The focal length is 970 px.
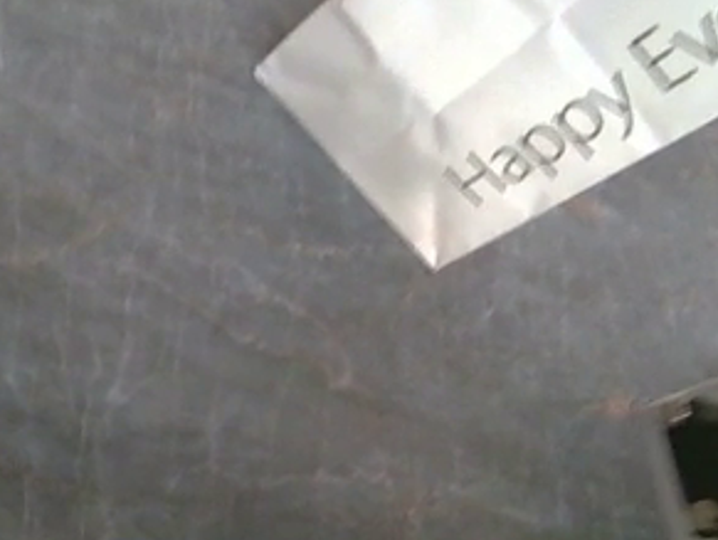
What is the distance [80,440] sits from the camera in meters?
0.282

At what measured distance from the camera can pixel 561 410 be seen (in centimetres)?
43.2

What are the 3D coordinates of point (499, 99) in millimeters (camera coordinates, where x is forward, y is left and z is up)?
(348, -47, 58)

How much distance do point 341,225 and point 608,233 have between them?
0.175m

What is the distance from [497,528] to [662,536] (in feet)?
0.340

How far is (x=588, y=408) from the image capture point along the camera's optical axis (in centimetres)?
44.3

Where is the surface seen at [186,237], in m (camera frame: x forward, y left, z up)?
(0.336, 0.061, 0.011)

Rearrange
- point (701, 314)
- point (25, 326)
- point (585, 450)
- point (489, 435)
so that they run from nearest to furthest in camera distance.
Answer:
point (25, 326)
point (489, 435)
point (585, 450)
point (701, 314)

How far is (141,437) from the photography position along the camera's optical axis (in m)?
0.295

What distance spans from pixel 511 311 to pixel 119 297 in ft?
0.624

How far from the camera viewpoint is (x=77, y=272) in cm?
30.3

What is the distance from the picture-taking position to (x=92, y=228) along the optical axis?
1.026ft

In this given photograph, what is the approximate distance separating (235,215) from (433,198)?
3.15 inches

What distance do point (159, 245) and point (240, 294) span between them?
0.035 meters

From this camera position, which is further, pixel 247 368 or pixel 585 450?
pixel 585 450

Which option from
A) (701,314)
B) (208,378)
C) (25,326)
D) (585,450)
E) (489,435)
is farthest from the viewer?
(701,314)

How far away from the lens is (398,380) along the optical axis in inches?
14.80

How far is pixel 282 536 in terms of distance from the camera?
31.6cm

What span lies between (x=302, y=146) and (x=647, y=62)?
13.2 cm

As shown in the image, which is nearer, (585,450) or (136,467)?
(136,467)

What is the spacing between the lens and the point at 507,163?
1.188ft

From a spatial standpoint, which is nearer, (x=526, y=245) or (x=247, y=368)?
(x=247, y=368)

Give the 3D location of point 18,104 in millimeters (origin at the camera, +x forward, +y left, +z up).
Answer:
(312, 112, 55)
